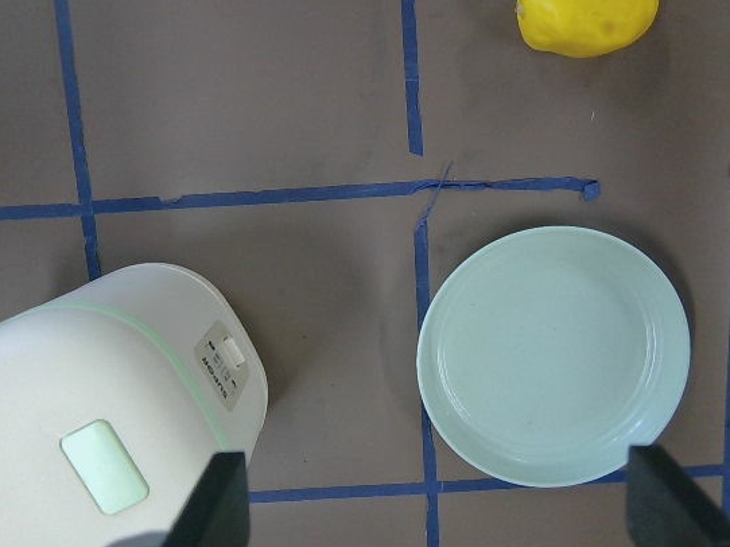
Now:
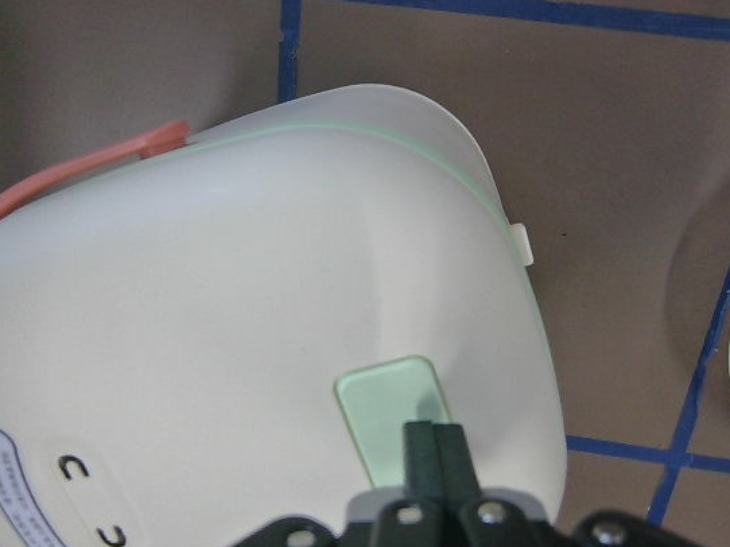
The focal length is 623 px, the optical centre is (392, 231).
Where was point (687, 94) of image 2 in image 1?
[353, 233]
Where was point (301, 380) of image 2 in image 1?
[41, 446]
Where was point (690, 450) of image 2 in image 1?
[439, 479]
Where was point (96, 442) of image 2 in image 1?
out of view
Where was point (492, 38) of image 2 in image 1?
[222, 219]
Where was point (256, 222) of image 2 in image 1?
[6, 365]
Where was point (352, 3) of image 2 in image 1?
[127, 213]
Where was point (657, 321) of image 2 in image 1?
[384, 385]
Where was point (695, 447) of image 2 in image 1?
[442, 476]
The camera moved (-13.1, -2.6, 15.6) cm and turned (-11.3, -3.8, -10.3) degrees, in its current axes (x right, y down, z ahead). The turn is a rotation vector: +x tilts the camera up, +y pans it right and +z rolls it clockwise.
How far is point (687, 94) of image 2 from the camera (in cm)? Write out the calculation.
Match in image 1: (353, 233)
Lens distortion: small
With the camera's turn undone = (353, 233) rotated by (11.3, 3.8, 10.3) degrees = (405, 106)
Parallax in x = 405 - 687 = -282 px
Pixels from centre = 405 - 392 = 13 px
Depth = (focal length * move right - pixels from centre * move ahead) / parallax = (623 * (-13.1) - 13 * 15.6) / (-282) = (-8161.3 - 202.8) / (-282) = -8364.1 / (-282) = 29.7 cm
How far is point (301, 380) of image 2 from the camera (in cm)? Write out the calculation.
Match in image 1: (41, 446)
Lens distortion: small
With the camera's turn undone = (41, 446) rotated by (11.3, 3.8, 10.3) degrees = (85, 254)
Parallax in x = 85 - 301 = -216 px
Pixels from centre = 85 - 392 = -307 px
Depth = (focal length * move right - pixels from centre * move ahead) / parallax = (623 * (-13.1) - (-307) * 15.6) / (-216) = (-8161.3 - (-4789.2)) / (-216) = -3372.1 / (-216) = 15.6 cm
